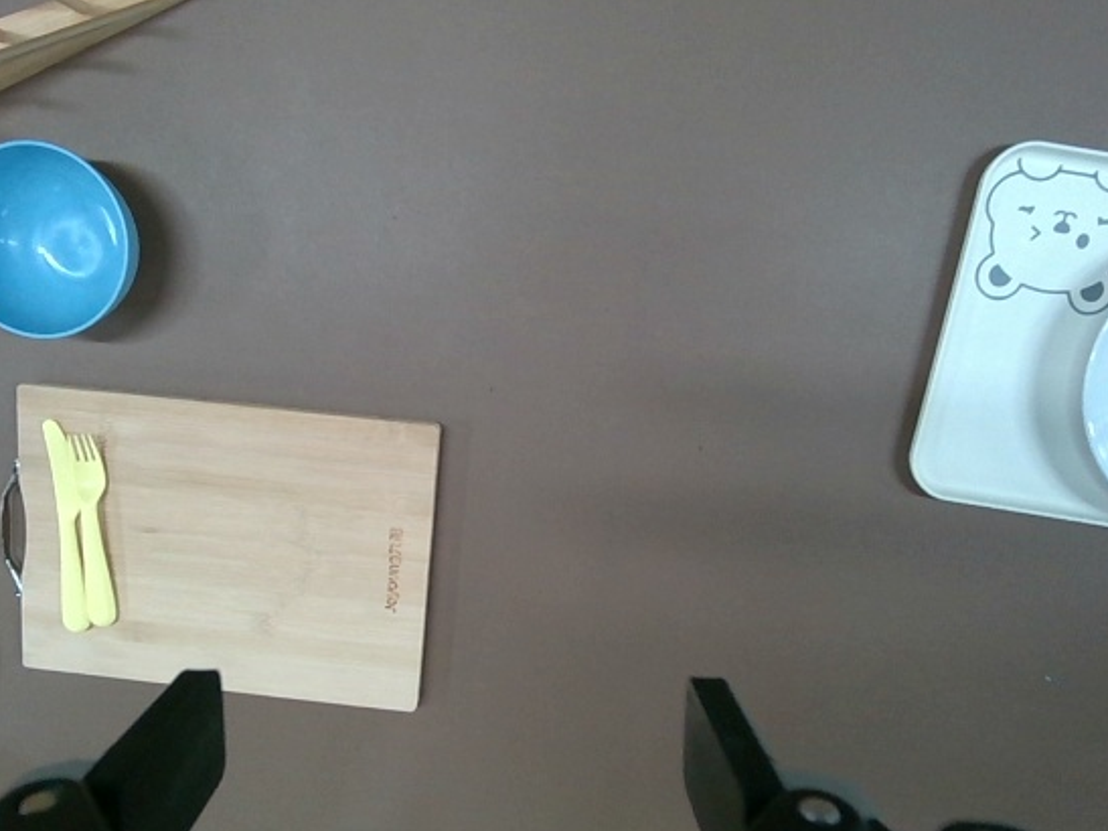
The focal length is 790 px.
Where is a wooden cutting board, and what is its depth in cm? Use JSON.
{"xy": [256, 538], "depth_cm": 61.9}
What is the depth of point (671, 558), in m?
0.623
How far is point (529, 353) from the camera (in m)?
0.600
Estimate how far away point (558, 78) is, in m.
0.565
